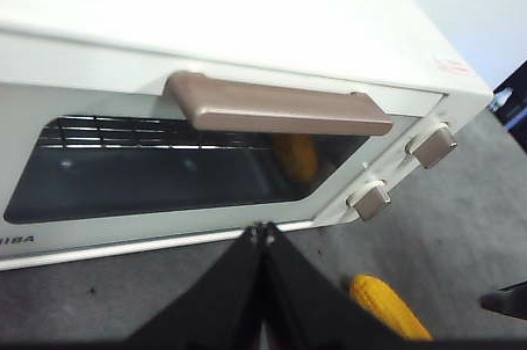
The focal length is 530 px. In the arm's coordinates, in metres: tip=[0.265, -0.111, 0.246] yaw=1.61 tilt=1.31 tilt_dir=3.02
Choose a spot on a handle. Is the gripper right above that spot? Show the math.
Handle: at (215, 104)
Spot straight below the gripper: (211, 322)
Gap right in the image ≈ -0.004 m
Gap up in the image ≈ 0.105 m
Image right, in the arm's axes = (cos(yaw), sin(yaw)) = (cos(1.61), sin(1.61)) = (-0.039, 0.999)
Image up, in the arm's axes = (-sin(yaw), cos(yaw)) = (-0.999, -0.039)
Move = gap right * image right + gap up * image up = -0.004 * (-0.039, 0.999) + 0.105 * (-0.999, -0.039) = (-0.105, -0.008) m
Target = tip + move = (0.265, -0.111) + (-0.105, -0.008) = (0.160, -0.119) m
Distance to move = sqrt((-0.105)^2 + (-0.008)^2) = 0.105 m
Lined up (within 0.02 m)? 0.105 >= 0.02, so no
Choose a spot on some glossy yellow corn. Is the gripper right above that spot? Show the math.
Glossy yellow corn: at (370, 292)
Spot straight below the gripper: (211, 322)
Gap right in the image ≈ 0.225 m
Gap up in the image ≈ 0.196 m
Image right, in the arm's axes = (cos(yaw), sin(yaw)) = (cos(1.61), sin(1.61)) = (-0.039, 0.999)
Image up, in the arm's axes = (-sin(yaw), cos(yaw)) = (-0.999, -0.039)
Move = gap right * image right + gap up * image up = 0.225 * (-0.039, 0.999) + 0.196 * (-0.999, -0.039) = (-0.205, 0.217) m
Target = tip + move = (0.265, -0.111) + (-0.205, 0.217) = (0.060, 0.106) m
Distance to move = sqrt((-0.205)^2 + 0.217^2) = 0.299 m
Lined up (within 0.02 m)? 0.299 >= 0.02, so no
